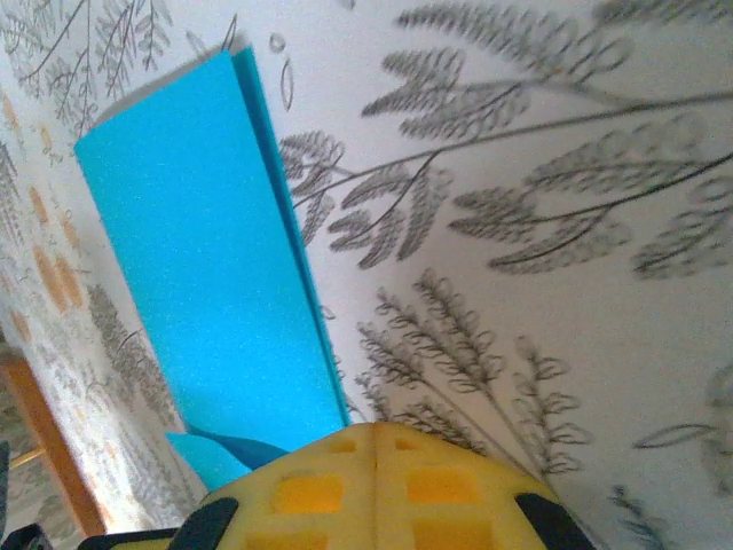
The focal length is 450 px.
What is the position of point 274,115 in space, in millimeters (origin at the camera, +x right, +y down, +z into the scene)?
(-18, -29, 82)

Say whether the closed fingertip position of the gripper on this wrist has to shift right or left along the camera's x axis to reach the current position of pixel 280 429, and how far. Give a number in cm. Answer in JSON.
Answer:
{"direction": "left", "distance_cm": 2.6}

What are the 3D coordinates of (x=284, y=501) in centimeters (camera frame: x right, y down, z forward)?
(-1.3, 3.6, 7.0)

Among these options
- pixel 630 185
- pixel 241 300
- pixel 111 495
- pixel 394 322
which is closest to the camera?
pixel 630 185

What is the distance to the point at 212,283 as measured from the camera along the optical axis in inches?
4.67

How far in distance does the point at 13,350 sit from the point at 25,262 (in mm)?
307

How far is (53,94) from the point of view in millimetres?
154

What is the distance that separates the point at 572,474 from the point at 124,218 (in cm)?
14.3

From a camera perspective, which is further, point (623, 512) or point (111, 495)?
point (111, 495)

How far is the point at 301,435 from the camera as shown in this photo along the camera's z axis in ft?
0.38

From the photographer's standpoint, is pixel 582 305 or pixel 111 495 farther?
pixel 111 495

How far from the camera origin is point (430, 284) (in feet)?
0.23

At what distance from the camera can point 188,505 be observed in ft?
0.72

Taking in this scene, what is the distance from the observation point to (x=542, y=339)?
0.202 ft

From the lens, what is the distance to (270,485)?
0.219 ft

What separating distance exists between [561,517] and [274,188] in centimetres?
7.3

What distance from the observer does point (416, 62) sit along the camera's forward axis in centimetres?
6.0

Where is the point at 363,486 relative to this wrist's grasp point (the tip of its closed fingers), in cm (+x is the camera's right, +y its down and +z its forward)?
(-0.2, -0.4, -2.8)

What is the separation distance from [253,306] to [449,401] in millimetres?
54

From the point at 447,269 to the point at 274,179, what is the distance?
4.1cm

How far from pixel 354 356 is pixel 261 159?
43mm

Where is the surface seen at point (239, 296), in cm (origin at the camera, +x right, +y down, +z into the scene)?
(-3.2, 0.5, 11.1)

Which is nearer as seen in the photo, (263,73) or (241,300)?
(263,73)

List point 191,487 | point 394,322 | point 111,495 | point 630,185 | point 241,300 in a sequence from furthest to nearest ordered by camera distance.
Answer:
point 111,495, point 191,487, point 241,300, point 394,322, point 630,185

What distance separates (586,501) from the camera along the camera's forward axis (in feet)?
0.21

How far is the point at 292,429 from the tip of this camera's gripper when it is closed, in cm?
3.2

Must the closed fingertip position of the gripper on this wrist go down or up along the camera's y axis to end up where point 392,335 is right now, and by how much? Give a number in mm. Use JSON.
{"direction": "up", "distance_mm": 25}
